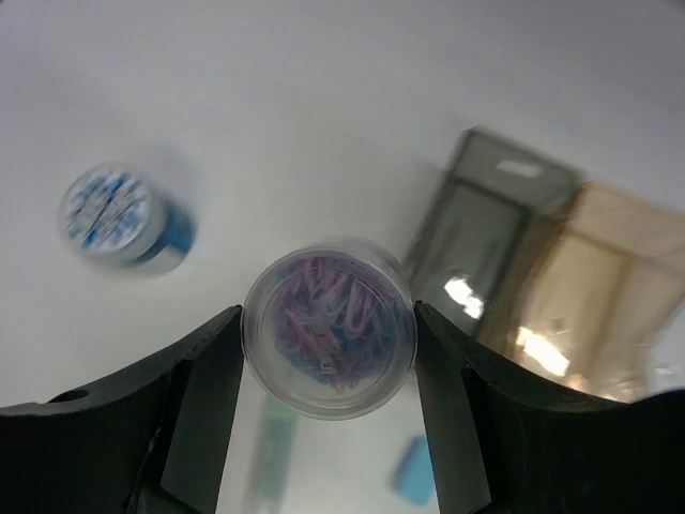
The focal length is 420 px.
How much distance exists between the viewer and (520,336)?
1.003ft

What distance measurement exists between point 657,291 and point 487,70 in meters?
0.214

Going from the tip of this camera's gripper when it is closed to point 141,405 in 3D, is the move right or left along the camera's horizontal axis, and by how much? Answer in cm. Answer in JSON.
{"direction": "left", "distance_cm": 3.0}

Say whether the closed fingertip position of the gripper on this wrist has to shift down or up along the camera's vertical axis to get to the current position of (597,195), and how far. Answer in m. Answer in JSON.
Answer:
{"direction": "up", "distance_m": 0.060}

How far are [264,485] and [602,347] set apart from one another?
25.1 centimetres

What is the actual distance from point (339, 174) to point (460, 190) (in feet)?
0.315

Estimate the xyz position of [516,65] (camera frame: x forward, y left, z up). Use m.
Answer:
(0.351, -0.144, 0.162)

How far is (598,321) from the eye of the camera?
0.290 meters

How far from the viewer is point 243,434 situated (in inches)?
12.02

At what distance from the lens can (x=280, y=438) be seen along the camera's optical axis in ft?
0.995

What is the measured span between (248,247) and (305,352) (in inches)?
7.78

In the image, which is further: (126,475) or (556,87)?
(556,87)

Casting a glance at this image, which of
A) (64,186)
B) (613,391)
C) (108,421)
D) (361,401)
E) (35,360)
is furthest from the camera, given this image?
(64,186)

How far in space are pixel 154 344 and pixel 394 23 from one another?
1.087 ft

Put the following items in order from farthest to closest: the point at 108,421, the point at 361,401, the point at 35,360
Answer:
the point at 35,360 > the point at 361,401 > the point at 108,421

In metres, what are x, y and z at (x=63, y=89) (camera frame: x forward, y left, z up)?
(0.367, 0.247, 0.150)

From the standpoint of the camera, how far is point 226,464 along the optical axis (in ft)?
0.991

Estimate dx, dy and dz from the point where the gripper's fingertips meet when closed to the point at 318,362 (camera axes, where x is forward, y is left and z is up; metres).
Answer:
(-0.001, 0.004, -0.017)

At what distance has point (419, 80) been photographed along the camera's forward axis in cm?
35.2

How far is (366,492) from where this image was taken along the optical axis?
0.966 feet

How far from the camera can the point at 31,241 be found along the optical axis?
342 millimetres

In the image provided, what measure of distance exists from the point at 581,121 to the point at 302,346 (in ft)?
1.032

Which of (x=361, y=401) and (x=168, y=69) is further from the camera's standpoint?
(x=168, y=69)

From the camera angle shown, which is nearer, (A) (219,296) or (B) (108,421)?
(B) (108,421)

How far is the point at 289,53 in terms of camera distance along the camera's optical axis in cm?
36.2

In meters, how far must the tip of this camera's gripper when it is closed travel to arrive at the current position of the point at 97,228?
0.190

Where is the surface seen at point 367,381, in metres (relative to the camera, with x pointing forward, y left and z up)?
(0.145, -0.008, -0.042)
